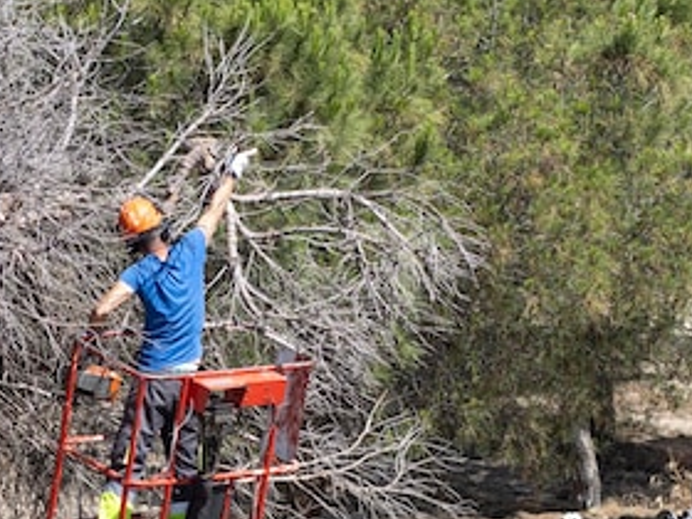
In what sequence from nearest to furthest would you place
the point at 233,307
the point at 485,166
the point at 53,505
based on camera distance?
the point at 53,505
the point at 233,307
the point at 485,166

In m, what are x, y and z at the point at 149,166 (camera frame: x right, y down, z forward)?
(-1.02, -0.48, 23.26)

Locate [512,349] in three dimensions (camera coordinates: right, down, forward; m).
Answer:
(1.08, 0.59, 29.11)

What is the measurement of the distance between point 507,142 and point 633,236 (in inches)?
126

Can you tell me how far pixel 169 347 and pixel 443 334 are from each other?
35.0ft

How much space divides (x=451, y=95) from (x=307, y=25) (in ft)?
13.4

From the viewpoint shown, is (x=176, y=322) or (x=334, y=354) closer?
(x=176, y=322)

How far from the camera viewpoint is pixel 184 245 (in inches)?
696

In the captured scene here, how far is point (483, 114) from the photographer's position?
28.9m

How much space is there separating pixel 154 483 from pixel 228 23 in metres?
8.85

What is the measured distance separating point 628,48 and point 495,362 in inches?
177

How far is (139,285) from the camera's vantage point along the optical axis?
17494 mm

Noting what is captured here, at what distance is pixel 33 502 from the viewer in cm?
2219

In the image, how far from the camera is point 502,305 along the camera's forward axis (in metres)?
28.6

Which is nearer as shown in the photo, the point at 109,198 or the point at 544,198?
the point at 109,198

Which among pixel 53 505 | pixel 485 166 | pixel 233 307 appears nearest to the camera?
pixel 53 505

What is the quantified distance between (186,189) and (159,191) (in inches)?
8.4

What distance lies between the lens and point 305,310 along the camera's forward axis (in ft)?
71.1

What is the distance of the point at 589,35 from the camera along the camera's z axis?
32.5 m

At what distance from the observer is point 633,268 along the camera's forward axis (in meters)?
31.9

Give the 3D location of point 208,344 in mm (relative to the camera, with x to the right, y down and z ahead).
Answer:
(-664, 413, 21657)

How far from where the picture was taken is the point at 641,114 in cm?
3248

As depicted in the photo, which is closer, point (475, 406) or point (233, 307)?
point (233, 307)
